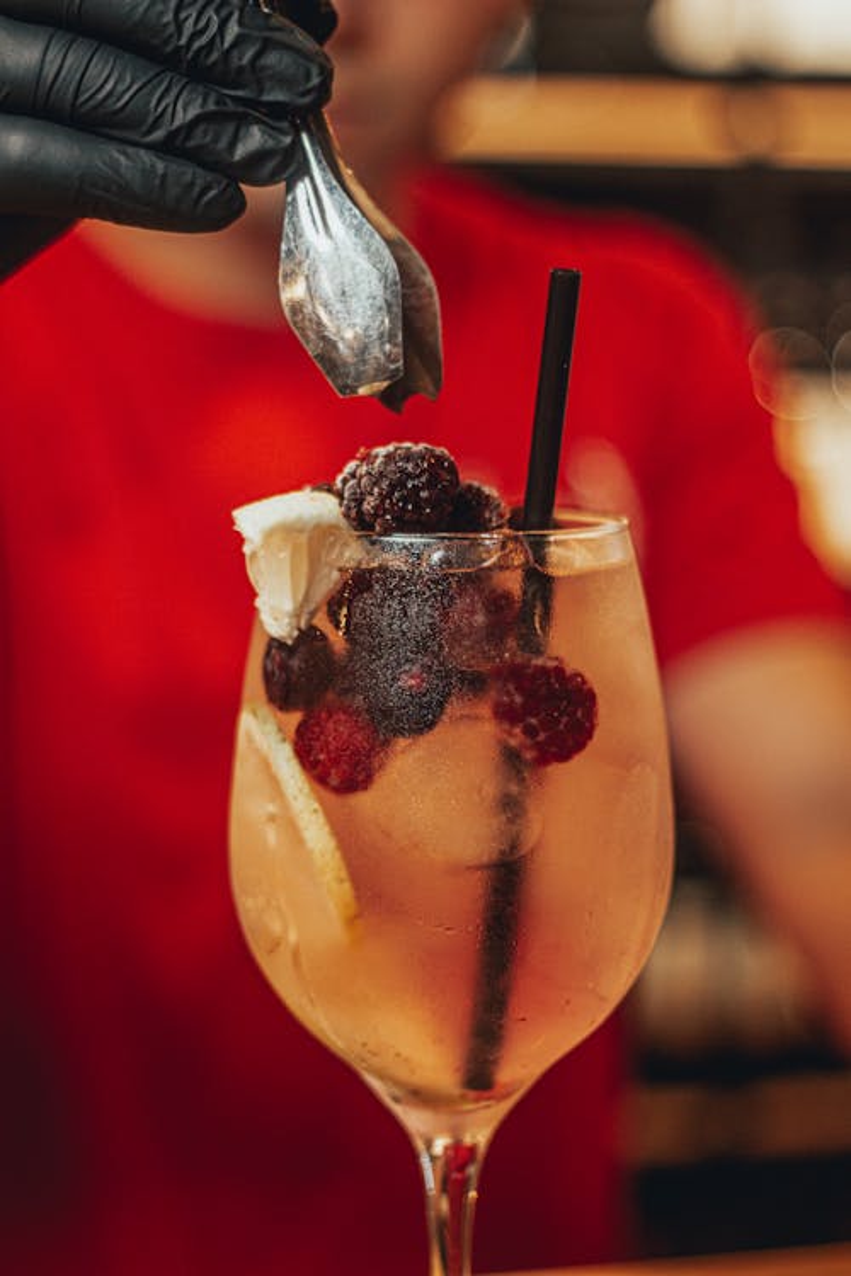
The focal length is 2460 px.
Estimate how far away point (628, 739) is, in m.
0.51
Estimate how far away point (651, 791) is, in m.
0.52
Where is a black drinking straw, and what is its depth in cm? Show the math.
Position in the image: (531, 638)
Endpoints: (484, 1088), (565, 271)
Size in pixels = sqrt((565 - 484)**2 + (1088 - 271)**2) = 821 px
Actual size ~ 16.4 cm
Depth = focal length * actual size / size in pixels = 2460 * 16.4 / 821 = 49.1 cm
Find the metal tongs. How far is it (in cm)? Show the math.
Position in the image: (354, 283)
Endpoints: (300, 126), (402, 405)
Size in pixels = sqrt((402 - 300)**2 + (405 - 126)**2) = 297 px
Actual size ~ 5.9 cm
Depth = focal length * actual size / size in pixels = 2460 * 5.9 / 297 = 48.9 cm
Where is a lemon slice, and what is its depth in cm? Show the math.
Position in the image: (300, 807)
Endpoints: (251, 705), (353, 928)
Size in pixels = sqrt((353 - 251)**2 + (928 - 705)**2) = 245 px
Actual size ~ 5.0 cm
Depth = focal length * actual size / size in pixels = 2460 * 5.0 / 245 = 50.2 cm
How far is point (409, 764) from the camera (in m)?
0.49
